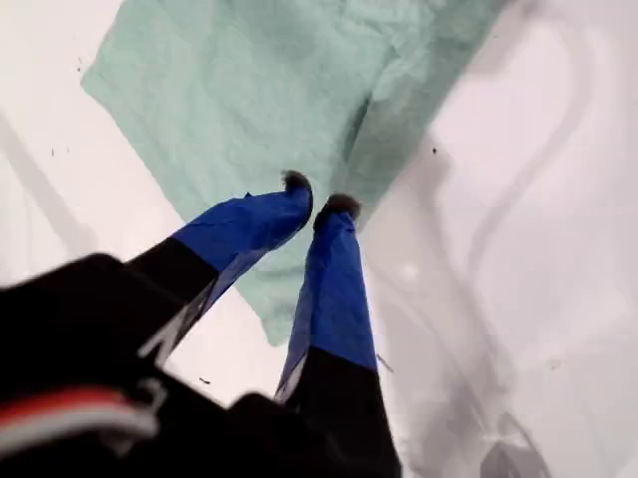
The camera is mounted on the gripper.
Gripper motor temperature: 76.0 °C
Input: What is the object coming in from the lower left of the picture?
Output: It is a black robot gripper with blue-wrapped fingers.
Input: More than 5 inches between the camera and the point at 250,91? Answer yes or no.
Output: Yes
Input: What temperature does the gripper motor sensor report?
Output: The gripper motor sensor reports 76.0 °C.
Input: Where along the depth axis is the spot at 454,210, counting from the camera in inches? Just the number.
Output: 10.7
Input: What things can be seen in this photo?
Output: Gripper fingers, cloth, white surface
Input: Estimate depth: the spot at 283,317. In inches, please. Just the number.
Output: 13.8
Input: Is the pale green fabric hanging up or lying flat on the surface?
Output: Lying flat
